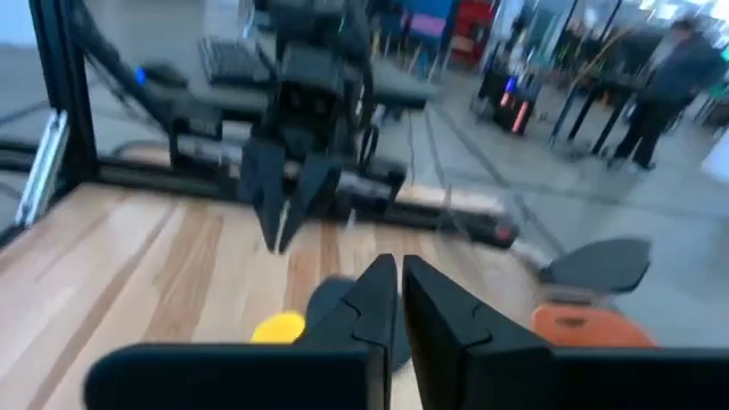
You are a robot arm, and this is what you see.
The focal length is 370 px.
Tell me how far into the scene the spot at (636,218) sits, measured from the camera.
333.6 cm
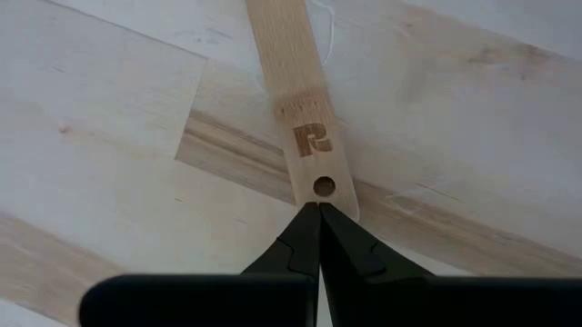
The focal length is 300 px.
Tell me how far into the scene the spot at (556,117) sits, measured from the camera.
10.4 cm
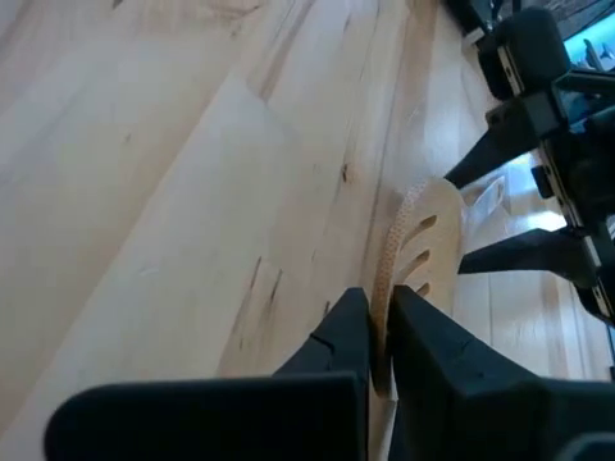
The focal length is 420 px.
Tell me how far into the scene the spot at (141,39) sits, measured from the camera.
15.6 cm
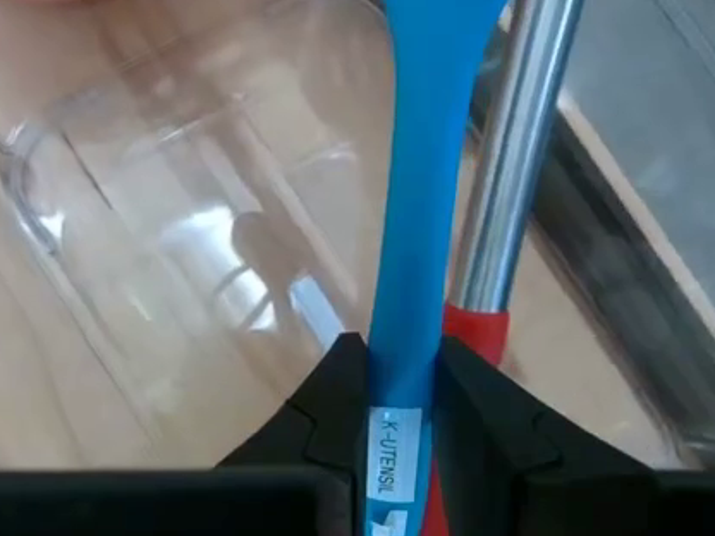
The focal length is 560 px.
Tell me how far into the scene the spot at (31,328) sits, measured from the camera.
16.3 cm
